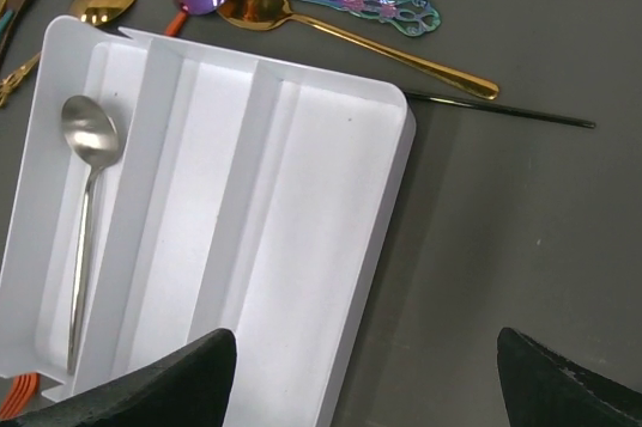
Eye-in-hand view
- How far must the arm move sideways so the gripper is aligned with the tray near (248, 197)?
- 86 mm to the left
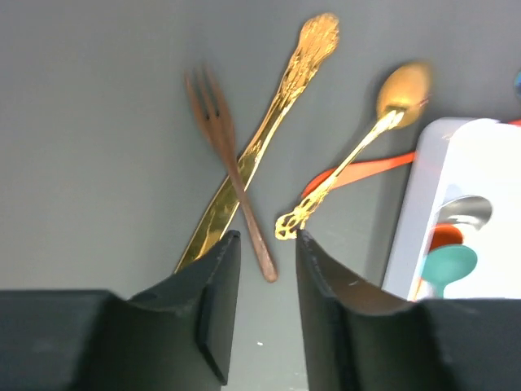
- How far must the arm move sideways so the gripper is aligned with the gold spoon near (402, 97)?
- 93 mm to the right
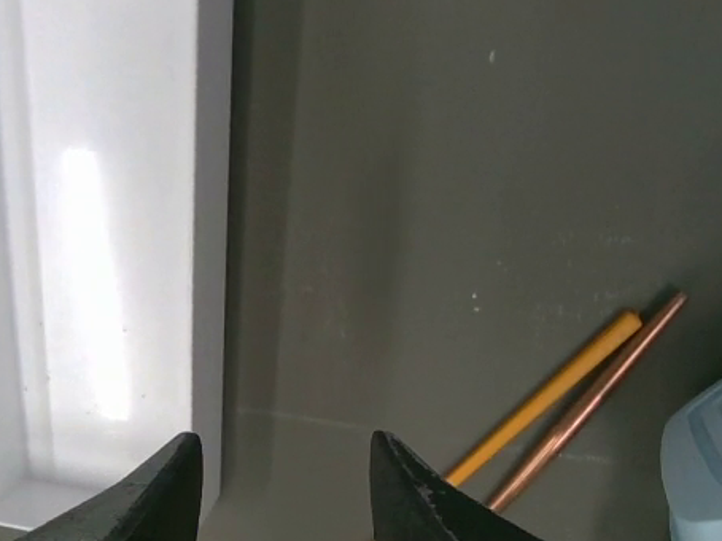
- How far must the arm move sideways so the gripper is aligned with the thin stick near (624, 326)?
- 121 mm to the right
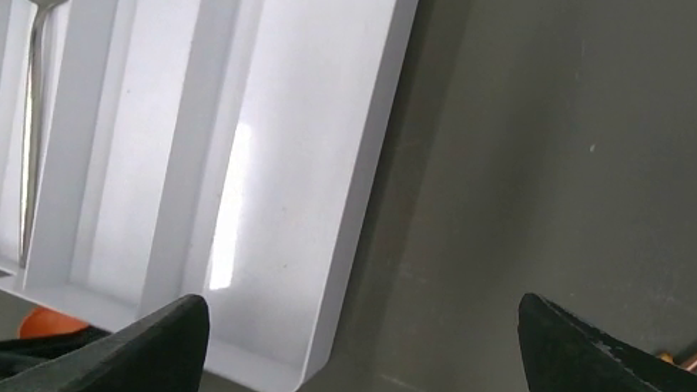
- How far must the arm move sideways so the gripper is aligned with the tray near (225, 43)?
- 80 mm to the left
